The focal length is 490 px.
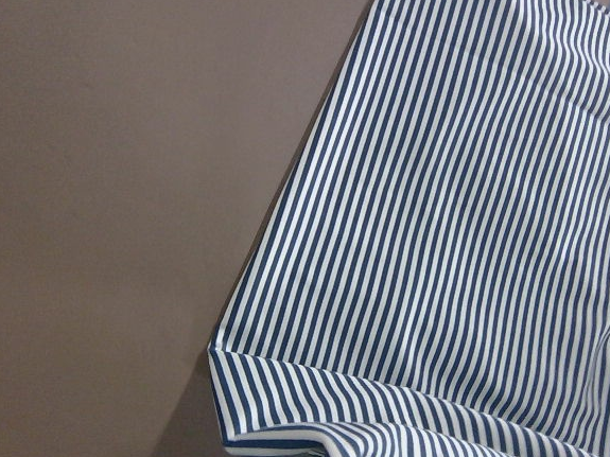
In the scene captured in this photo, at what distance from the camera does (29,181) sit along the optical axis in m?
0.250

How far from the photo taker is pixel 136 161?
0.260m

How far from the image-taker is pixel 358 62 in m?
0.288

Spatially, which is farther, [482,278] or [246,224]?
[482,278]

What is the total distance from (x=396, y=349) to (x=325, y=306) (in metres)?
0.046

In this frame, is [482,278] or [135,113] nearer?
[135,113]

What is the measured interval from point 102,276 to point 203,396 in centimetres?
8.0

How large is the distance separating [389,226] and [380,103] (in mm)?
72

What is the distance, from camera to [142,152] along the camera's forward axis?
261 mm

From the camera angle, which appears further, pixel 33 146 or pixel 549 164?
pixel 549 164

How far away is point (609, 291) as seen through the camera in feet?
0.987

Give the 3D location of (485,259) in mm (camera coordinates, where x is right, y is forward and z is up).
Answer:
(108, 292, -18)

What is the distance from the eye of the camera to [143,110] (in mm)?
263

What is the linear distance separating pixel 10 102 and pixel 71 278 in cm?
9.4

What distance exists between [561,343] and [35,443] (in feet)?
0.958

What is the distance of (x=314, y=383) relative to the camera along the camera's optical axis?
25.5 cm

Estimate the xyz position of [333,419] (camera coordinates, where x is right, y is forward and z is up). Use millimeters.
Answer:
(14, 241, -94)

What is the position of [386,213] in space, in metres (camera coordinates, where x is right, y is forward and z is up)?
(0.047, 0.282, 0.009)

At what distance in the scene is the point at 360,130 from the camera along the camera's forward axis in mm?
284

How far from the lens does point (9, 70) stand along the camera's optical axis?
252 millimetres
